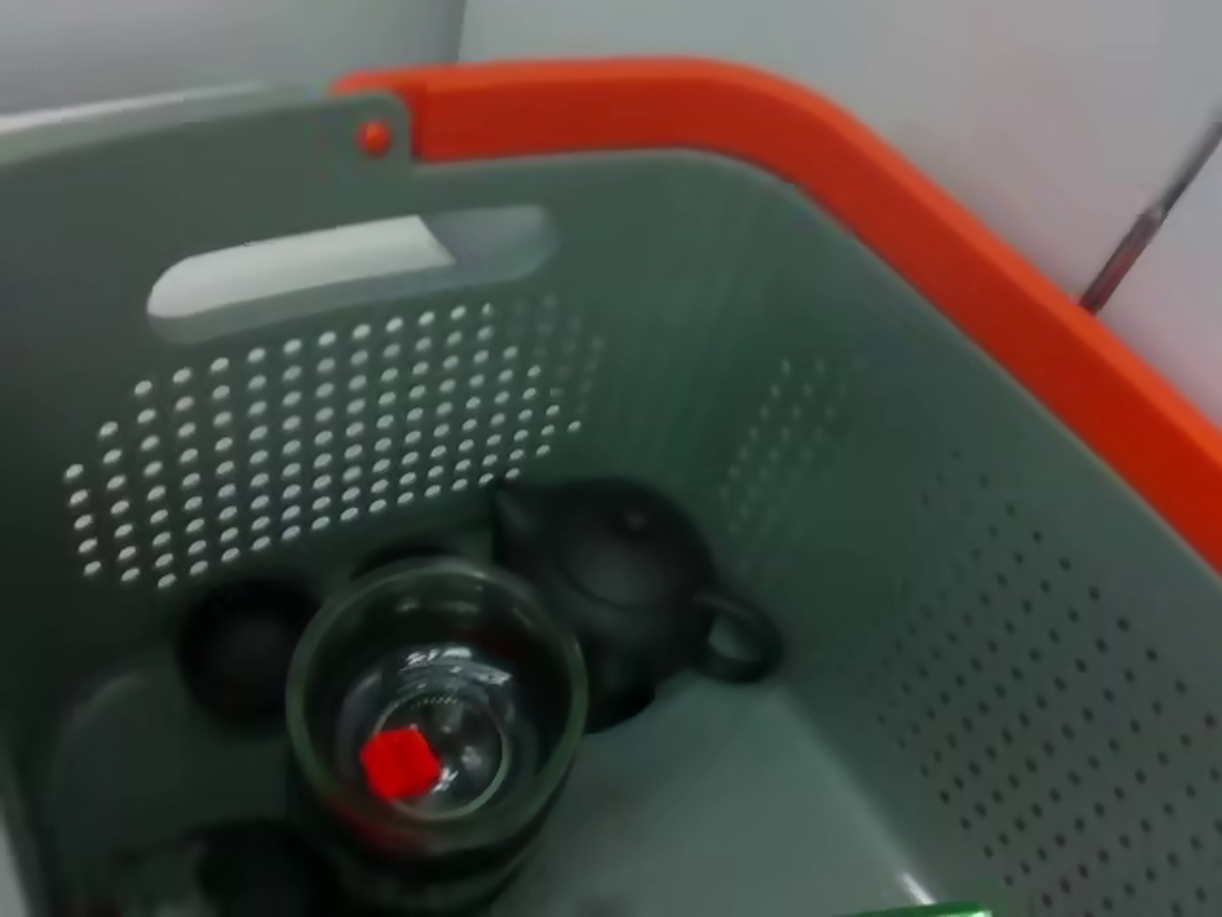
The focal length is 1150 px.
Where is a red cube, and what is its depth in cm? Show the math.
Pixel: (398, 763)
Endpoints: (366, 773), (435, 752)
Size in pixels = sqrt((435 - 366)^2 + (773 - 752)^2) = 72 px
Actual size: about 2.0 cm
Distance from the camera = focal length * actual size / size in pixels = 1150 * 2.0 / 72 = 31.9 cm
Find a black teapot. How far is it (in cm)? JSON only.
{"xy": [621, 575], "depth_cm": 37.9}
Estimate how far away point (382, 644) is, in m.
0.34
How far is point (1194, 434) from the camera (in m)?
0.28
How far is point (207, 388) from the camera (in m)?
0.32
